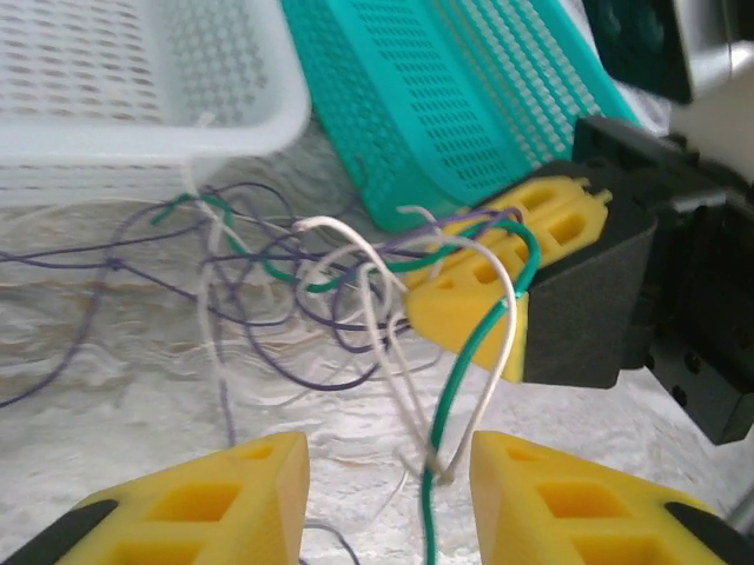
how much further forward from the jaw tips to the white basket located at <111, 82>
Use cm. Answer in JSON.
Answer: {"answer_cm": 24.1}
am i left of the teal basket located at <443, 99>
Answer in JSON.
Answer: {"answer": true}
So is the white basket located at <111, 82> left of the fingers, or right of them? Answer in JSON.
Answer: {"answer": "left"}
In the wrist camera's image, what's the vertical gap between the white basket located at <111, 82> and the gripper's pointing direction (cm)? Answer in JSON. Use signs: + is up.
Answer: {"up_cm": 6.2}
How much does the wrist need to advance for the fingertips to be even with the teal basket located at <443, 99> (cm)? Answer in JSON.
Answer: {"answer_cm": 41.1}
